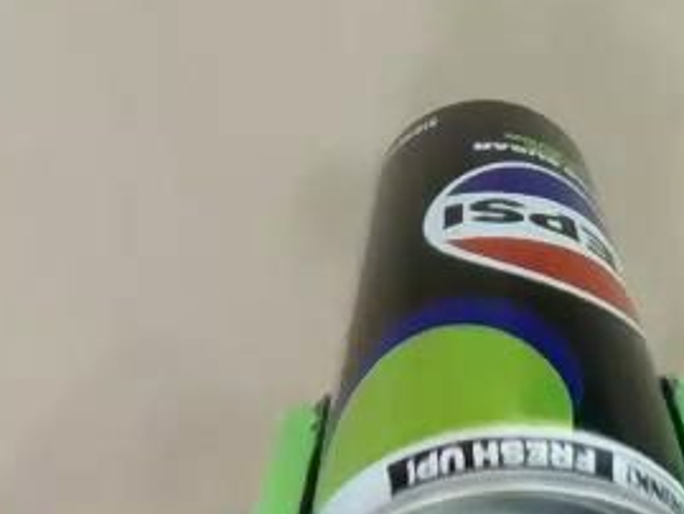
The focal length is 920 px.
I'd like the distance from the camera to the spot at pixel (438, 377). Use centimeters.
~12.2 cm.
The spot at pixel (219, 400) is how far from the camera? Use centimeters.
~40.0 cm.
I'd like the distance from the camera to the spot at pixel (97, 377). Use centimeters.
~40.2 cm.
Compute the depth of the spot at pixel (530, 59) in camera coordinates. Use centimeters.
~35.9 cm.
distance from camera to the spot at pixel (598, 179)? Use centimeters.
~36.6 cm.
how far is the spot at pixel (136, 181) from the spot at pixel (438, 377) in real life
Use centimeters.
~28.3 cm.
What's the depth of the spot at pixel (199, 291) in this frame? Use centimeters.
~39.0 cm.
